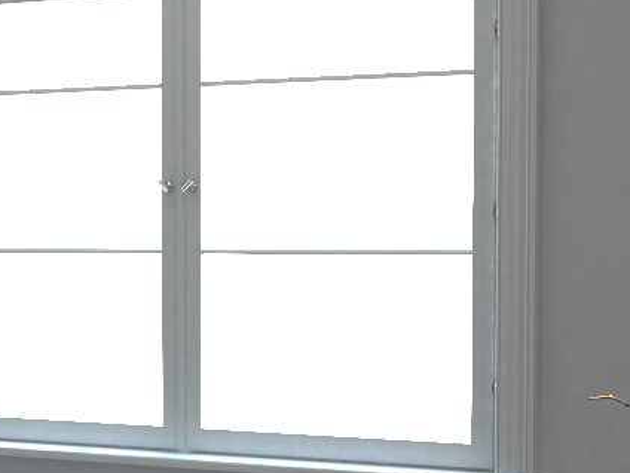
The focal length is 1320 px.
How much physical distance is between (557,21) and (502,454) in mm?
1313

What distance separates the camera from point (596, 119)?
3857mm

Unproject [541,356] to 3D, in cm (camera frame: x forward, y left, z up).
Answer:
(392, -68, -36)

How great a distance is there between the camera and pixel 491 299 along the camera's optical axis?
13.2ft

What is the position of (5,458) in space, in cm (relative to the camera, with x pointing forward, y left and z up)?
(482, 109, -79)

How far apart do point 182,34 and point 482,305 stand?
1389 mm

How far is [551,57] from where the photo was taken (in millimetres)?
3924

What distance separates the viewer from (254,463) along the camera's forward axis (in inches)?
169

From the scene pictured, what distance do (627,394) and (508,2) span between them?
4.03ft

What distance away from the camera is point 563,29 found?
154 inches

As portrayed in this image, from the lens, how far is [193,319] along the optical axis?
14.8ft

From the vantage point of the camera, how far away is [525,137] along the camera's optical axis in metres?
3.93

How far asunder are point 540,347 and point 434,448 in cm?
49

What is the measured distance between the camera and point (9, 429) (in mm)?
4855

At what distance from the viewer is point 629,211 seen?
381 cm

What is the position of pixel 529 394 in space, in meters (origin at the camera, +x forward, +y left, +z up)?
(3.89, -0.64, -0.47)
